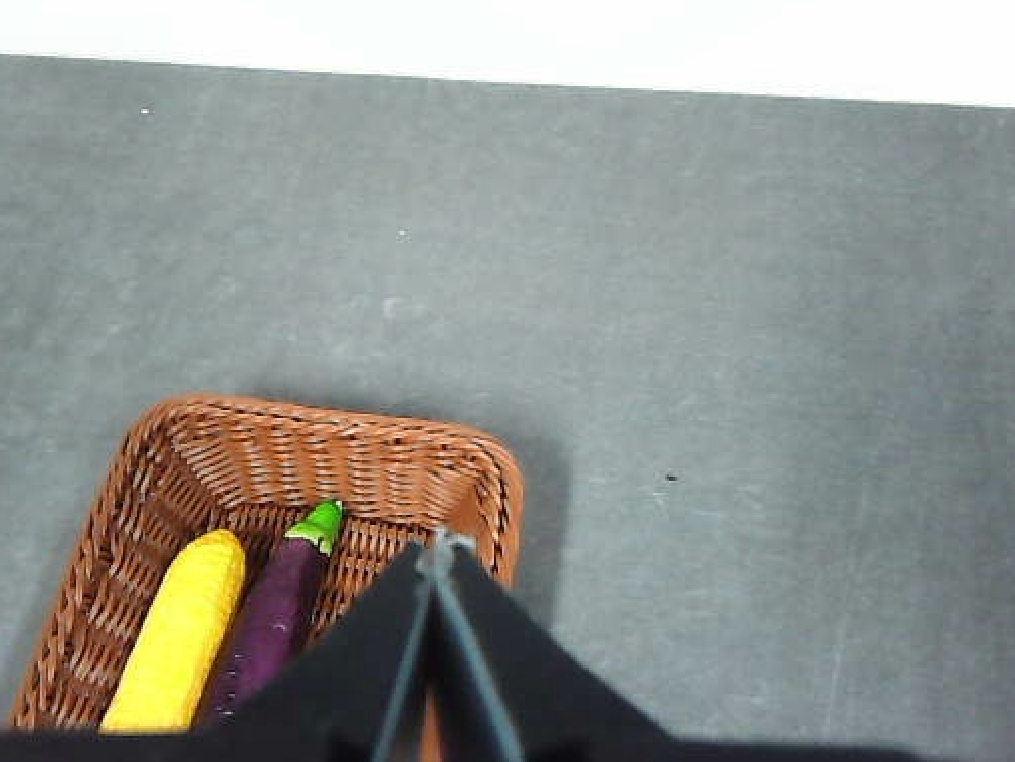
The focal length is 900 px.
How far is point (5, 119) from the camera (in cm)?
62.6
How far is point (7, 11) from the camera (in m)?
0.64
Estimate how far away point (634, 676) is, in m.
0.42
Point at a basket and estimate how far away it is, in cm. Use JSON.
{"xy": [208, 463], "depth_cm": 44.3}
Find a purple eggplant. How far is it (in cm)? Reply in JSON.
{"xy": [270, 630], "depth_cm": 39.1}
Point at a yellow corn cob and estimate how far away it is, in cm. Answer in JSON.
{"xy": [189, 618], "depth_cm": 39.3}
